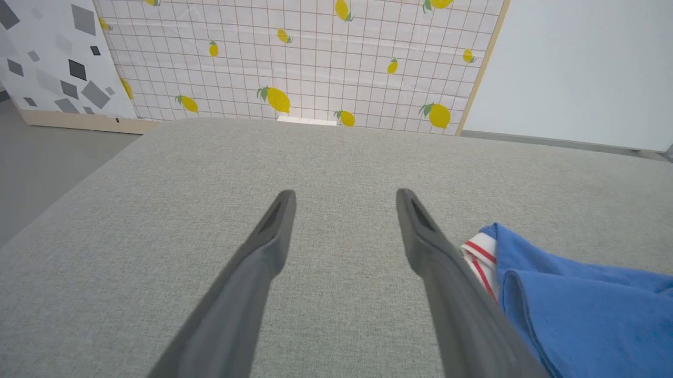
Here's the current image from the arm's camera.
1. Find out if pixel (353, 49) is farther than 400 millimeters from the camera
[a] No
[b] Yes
b
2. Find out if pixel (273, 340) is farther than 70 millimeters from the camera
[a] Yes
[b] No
a
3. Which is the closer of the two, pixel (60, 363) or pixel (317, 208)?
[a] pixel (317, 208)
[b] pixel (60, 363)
b
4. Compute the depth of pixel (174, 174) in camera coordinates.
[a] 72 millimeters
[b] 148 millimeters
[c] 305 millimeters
c
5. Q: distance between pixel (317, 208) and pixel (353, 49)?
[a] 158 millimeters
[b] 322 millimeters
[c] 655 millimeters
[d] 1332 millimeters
c
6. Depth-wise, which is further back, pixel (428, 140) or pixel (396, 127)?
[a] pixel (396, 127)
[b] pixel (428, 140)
a
